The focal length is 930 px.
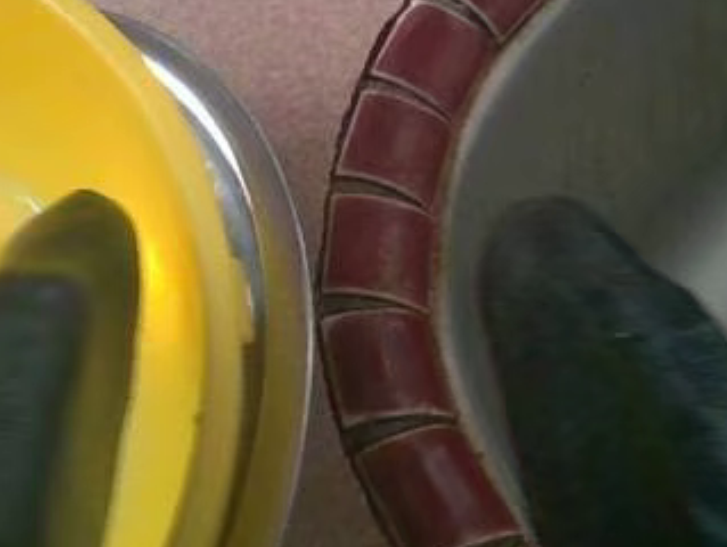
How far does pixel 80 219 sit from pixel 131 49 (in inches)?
0.83

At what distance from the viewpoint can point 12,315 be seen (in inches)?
2.80

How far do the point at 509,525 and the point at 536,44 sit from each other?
0.089 m

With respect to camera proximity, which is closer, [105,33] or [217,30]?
[105,33]

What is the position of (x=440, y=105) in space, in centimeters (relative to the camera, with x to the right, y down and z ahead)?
(1.3, -3.0, 16.3)

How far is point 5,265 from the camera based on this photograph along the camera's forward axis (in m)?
0.080

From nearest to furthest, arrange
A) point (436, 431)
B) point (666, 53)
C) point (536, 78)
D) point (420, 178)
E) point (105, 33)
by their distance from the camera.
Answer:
1. point (105, 33)
2. point (436, 431)
3. point (420, 178)
4. point (536, 78)
5. point (666, 53)

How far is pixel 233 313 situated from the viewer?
9.5 centimetres

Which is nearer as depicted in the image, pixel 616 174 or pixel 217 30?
pixel 217 30

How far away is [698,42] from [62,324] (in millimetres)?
196

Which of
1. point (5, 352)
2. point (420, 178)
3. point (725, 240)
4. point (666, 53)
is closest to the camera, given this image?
point (5, 352)

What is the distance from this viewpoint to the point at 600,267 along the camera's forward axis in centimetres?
8.7

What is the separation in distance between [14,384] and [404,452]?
0.077 meters

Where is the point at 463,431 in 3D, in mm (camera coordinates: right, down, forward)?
(14, 23, 138)

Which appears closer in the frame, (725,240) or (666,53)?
(666,53)

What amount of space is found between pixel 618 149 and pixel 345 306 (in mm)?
108

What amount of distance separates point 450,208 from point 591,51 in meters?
0.054

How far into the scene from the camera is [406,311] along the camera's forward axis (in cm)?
14.5

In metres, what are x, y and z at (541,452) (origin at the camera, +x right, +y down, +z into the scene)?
(0.016, 0.016, 0.090)

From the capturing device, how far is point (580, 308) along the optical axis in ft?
0.270

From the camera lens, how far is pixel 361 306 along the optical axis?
14.3cm

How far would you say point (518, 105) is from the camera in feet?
0.581

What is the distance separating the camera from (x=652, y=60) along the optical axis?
0.213 m
